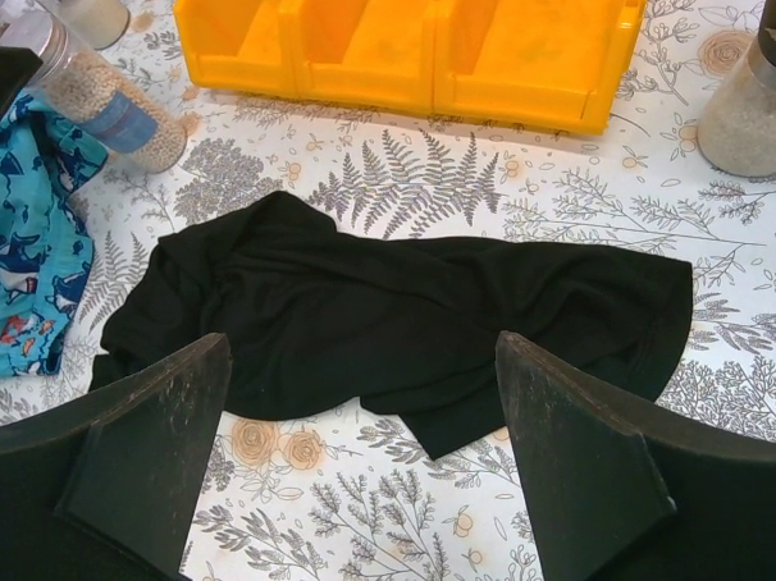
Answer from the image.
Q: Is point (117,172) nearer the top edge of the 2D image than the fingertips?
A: yep
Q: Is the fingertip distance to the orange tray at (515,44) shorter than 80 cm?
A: yep
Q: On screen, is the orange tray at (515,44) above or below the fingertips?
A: above
